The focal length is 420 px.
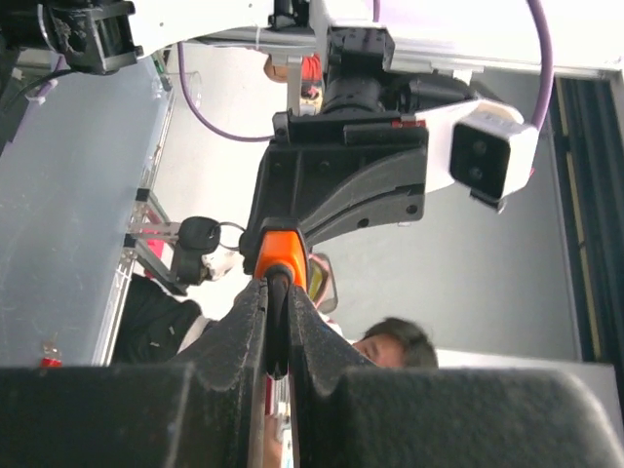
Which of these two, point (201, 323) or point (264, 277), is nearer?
point (264, 277)

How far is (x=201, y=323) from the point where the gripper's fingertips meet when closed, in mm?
1089

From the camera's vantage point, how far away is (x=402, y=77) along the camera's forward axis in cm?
34.6

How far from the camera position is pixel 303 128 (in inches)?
10.68

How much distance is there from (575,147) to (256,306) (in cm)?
360.4

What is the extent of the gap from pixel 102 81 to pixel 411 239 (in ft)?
8.299

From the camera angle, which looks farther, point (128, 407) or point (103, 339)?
point (103, 339)

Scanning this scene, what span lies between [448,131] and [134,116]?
0.734 m

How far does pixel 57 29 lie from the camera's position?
0.421 metres

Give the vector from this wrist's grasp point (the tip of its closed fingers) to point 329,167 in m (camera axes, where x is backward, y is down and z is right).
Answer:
(-0.114, -0.060, 0.023)

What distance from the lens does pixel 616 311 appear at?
7.880 ft

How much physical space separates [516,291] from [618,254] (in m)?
0.587

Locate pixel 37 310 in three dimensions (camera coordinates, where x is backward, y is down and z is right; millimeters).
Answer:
(-567, 109, -389)

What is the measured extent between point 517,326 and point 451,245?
2.134ft

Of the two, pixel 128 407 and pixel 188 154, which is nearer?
pixel 128 407

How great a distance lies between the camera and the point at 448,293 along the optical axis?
282.5 cm

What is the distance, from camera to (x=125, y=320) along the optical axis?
1.087 metres

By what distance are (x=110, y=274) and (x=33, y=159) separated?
0.322 meters

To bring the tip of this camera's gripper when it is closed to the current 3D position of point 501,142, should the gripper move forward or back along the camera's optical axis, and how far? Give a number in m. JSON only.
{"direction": "forward", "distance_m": 0.095}

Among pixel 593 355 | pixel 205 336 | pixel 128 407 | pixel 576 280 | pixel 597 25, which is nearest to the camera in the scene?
pixel 128 407

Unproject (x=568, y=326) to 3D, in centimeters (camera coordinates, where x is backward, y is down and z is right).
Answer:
(-272.3, 57.7, 160.3)

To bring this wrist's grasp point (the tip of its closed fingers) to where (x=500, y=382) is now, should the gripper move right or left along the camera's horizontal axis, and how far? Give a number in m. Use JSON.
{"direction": "right", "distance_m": 0.027}

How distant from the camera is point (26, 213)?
52.4 centimetres

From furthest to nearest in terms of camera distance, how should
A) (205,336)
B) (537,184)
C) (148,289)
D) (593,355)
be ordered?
1. (537,184)
2. (593,355)
3. (148,289)
4. (205,336)

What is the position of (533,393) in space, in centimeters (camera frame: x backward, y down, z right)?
(-3.3, 1.2, 1.7)

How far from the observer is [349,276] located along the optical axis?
2.835m

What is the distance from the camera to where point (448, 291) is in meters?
2.833
